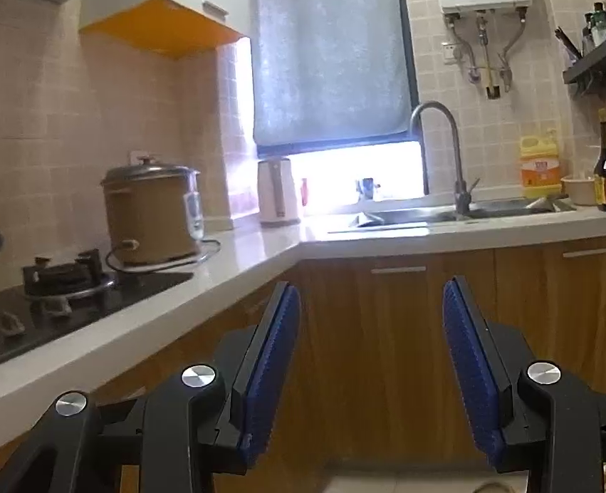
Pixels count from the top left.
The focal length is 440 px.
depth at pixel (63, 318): 0.6 m
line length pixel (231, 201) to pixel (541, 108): 1.2 m
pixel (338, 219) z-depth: 1.6 m
